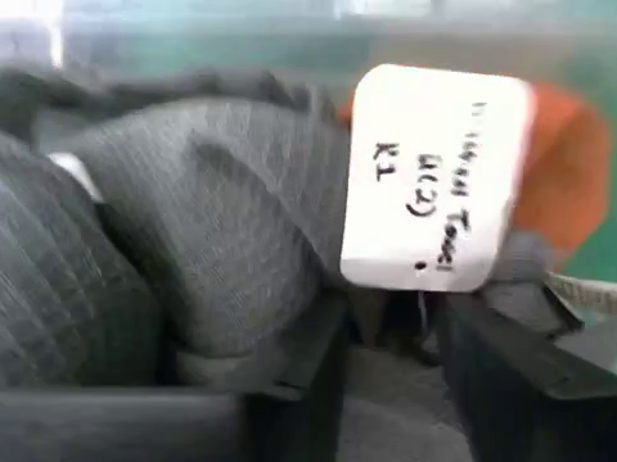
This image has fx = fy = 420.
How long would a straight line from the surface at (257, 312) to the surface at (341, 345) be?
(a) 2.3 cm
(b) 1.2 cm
a
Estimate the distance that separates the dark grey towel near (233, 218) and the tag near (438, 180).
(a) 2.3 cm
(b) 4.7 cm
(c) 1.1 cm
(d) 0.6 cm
b
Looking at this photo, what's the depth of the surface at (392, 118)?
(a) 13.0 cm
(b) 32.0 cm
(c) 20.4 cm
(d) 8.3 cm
d
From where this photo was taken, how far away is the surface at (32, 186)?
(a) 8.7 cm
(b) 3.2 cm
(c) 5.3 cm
a
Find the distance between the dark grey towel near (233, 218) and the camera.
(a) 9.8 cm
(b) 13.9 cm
a
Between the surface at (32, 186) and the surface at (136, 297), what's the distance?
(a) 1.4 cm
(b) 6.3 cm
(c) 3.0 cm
c
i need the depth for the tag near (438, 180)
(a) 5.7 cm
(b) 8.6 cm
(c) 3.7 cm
b
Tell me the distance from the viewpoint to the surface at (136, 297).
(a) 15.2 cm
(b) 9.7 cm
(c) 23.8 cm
b
